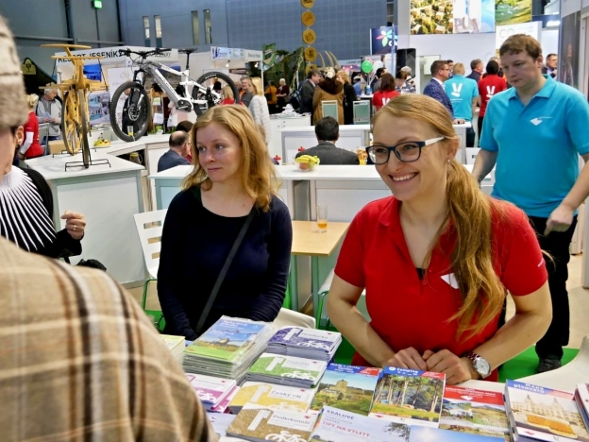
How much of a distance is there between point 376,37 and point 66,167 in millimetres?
10768

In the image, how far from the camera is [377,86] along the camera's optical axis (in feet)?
35.0

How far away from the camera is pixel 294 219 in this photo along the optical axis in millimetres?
4181

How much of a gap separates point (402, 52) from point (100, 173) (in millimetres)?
5589

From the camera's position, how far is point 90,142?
682 cm

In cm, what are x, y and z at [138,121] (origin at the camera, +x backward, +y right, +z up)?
(-754, -205, 131)

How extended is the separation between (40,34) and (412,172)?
58.3 ft

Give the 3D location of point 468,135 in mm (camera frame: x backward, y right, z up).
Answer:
(-8132, 2436, 1196)

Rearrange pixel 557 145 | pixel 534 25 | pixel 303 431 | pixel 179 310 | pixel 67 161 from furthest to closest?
1. pixel 534 25
2. pixel 67 161
3. pixel 557 145
4. pixel 179 310
5. pixel 303 431

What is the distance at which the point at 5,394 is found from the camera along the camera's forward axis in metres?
0.43

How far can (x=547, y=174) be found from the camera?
9.34 feet

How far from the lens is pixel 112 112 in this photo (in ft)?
22.9

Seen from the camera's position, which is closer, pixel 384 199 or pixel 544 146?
pixel 384 199

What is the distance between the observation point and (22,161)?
6277 mm

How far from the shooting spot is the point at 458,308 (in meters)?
1.62

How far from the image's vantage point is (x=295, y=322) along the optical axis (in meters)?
2.40

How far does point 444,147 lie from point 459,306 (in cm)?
45

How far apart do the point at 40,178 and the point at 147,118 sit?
18.0 ft

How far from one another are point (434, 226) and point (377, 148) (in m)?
0.28

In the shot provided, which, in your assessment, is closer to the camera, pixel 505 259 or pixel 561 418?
pixel 561 418

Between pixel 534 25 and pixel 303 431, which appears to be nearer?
pixel 303 431

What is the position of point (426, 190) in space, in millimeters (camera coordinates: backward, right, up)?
(-1669, 378, 88)

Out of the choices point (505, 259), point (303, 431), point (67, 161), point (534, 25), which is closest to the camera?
point (303, 431)
